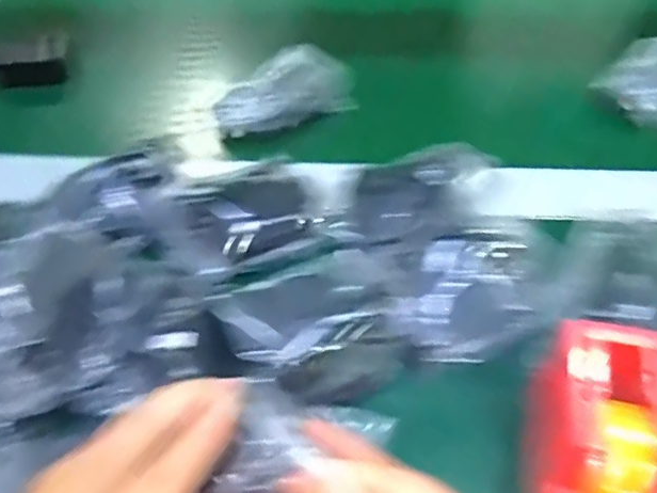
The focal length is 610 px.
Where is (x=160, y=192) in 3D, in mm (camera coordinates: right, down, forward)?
(-113, -36, 412)

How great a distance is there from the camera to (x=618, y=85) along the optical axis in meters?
0.506

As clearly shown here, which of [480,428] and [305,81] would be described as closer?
[480,428]

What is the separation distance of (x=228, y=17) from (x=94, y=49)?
7.79 inches

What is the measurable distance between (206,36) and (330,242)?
610 mm

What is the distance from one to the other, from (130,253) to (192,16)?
0.592 m

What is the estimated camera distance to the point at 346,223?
0.426 meters

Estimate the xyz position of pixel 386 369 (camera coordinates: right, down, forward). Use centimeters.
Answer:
(3.4, 7.2, 35.9)

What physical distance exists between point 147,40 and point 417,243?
0.660 metres

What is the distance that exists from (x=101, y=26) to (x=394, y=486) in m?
0.819

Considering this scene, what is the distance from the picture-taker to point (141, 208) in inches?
16.28

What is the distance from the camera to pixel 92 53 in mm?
861

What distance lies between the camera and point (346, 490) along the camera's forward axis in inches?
8.36

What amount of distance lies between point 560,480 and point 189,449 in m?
0.183

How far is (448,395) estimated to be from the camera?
1.205 ft

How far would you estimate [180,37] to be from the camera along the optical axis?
90.0cm

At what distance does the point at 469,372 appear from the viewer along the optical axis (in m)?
0.367

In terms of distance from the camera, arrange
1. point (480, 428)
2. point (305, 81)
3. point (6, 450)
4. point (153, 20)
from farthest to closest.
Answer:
point (153, 20), point (305, 81), point (480, 428), point (6, 450)

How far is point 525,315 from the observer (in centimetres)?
36.5

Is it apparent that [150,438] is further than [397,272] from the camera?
No

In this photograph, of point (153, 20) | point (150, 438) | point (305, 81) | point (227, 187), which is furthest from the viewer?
point (153, 20)

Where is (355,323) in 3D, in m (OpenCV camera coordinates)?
(0.015, 0.044, 0.351)
